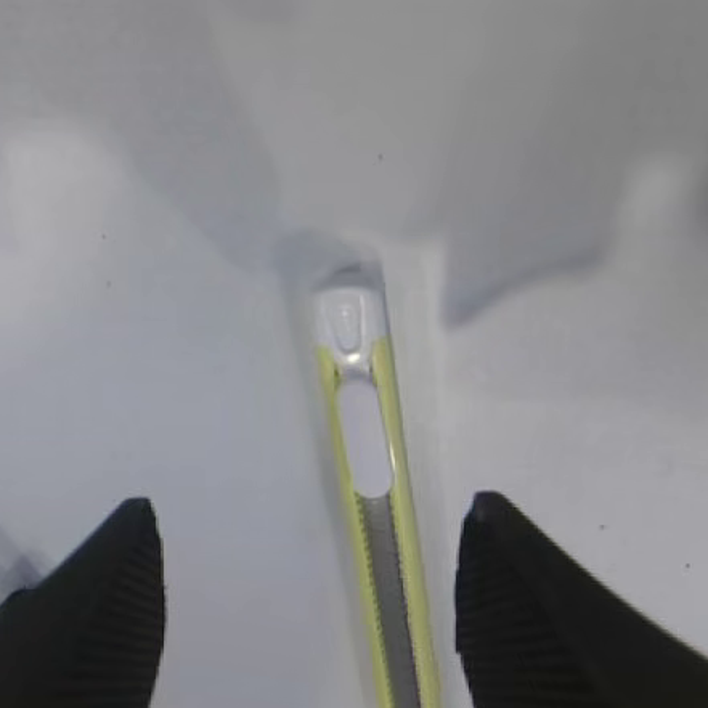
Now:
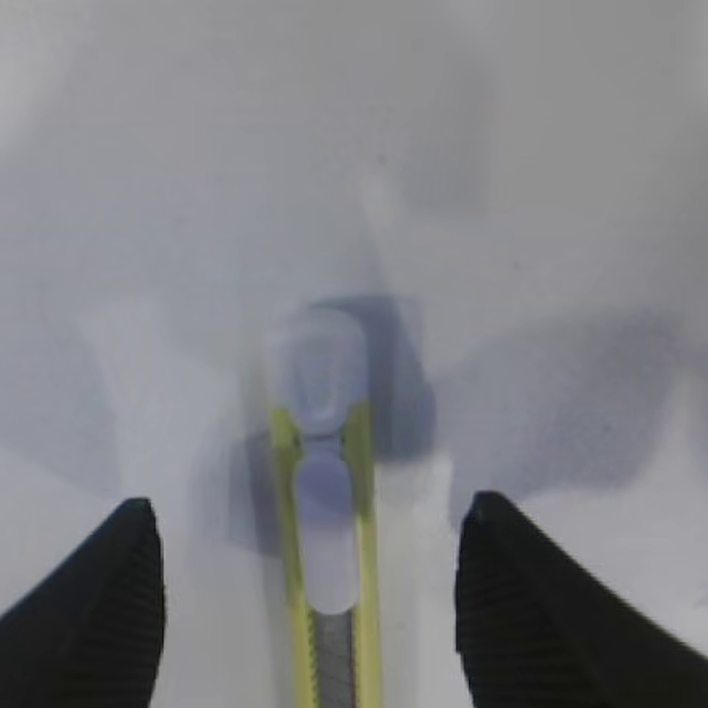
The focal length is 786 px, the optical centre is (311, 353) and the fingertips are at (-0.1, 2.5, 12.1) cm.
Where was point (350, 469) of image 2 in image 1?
[378, 390]
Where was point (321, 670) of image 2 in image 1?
[372, 545]
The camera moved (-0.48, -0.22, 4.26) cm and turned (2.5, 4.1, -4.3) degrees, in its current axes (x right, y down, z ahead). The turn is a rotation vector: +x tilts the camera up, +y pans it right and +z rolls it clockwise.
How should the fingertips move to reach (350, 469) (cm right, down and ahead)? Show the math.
In image 1: (378, 390)
Lens distortion: small
Without the rotation = (378, 390) rotated by (-2.5, -4.1, 4.3) degrees = (318, 427)
Parallax in y = 427 - 469 = -42 px
Pixels from centre = 427 - 353 = 74 px
Depth = (focal length · move down - pixels from centre · move ahead) / parallax = (786 · (-0.22) - 74 · 4.26) / (-42) = (-172.92 - 315.24) / (-42) = -488.16 / (-42) = 11.6 cm
Right of the camera = (x - centre x) · depth / focal length = (350 - 311) · 11.6 / 786 = 0.6 cm
Down from the camera = (y - centre y) · depth / focal length = (469 - 353) · 11.6 / 786 = 1.7 cm
From the fingertips = (right, down, depth) - fingertips = (0.6, 1.7, 11.6) - (-0.1, 2.5, 12.1) = (0.7, -0.8, -0.5) cm
Between the fingers? yes
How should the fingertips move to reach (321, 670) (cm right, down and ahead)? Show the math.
In image 1: (372, 545)
Lens distortion: small
Without the rotation = (372, 545) rotated by (-2.5, -4.1, 4.3) degrees = (300, 583)
Parallax in y = 583 - 670 = -87 px
Pixels from centre = 583 - 353 = 230 px
Depth = (focal length · move down - pixels from centre · move ahead) / parallax = (786 · (-0.22) - 230 · 4.26) / (-87) = (-172.92 - 979.8) / (-87) = -1152.72 / (-87) = 13.2 cm
Right of the camera = (x - centre x) · depth / focal length = (321 - 311) · 13.2 / 786 = 0.2 cm
Down from the camera = (y - centre y) · depth / focal length = (670 - 353) · 13.2 / 786 = 5.3 cm
From the fingertips = (right, down, depth) - fingertips = (0.2, 5.3, 13.2) - (-0.1, 2.5, 12.1) = (0.3, 2.8, 1.1) cm
Between the fingers? no
